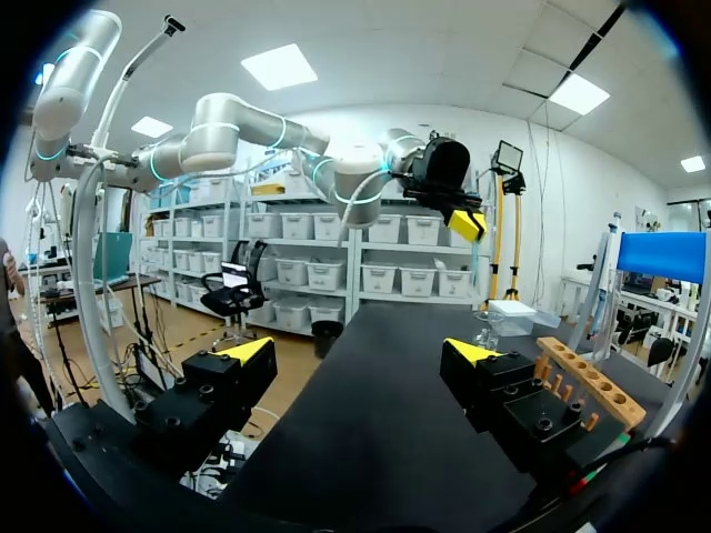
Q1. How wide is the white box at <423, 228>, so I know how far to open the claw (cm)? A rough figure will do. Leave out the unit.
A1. 25

